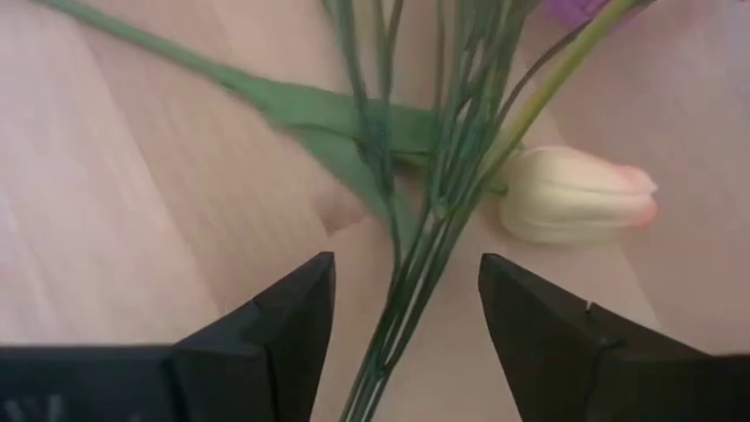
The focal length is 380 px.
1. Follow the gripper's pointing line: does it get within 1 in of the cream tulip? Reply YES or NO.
NO
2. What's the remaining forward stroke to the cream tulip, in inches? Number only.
0.6
